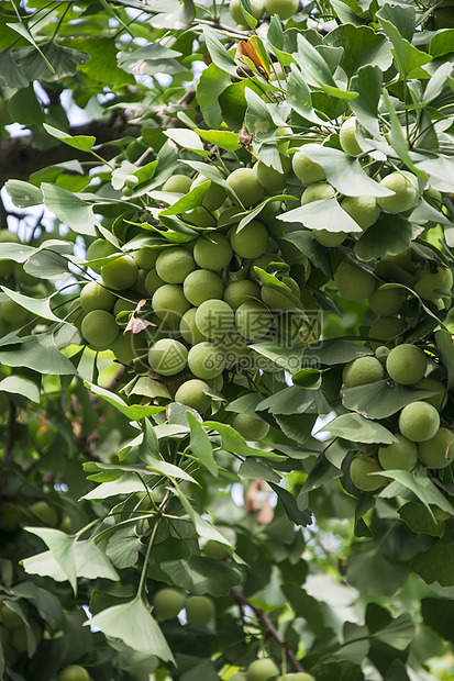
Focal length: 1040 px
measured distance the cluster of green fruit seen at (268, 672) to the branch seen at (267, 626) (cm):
6.2
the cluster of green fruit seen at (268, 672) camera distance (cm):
77.8
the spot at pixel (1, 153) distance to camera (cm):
88.1
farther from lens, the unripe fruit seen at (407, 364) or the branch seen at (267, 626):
branch
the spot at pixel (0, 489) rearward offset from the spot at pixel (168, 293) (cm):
25.9
